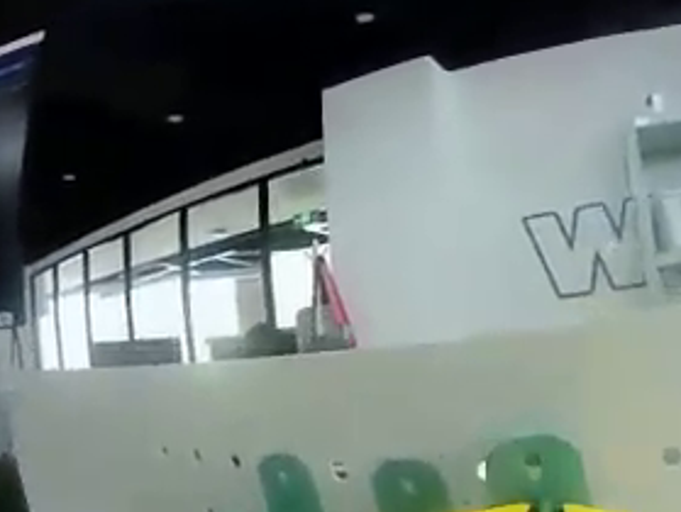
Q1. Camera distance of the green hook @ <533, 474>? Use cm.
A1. 11.6cm.

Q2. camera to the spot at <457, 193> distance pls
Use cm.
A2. 271.5cm.

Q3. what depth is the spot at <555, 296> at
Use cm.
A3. 245.9cm.

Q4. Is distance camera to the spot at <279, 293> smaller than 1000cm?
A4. Yes.

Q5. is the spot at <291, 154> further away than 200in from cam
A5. No.

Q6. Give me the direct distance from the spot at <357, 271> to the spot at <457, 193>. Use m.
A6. 0.700m.

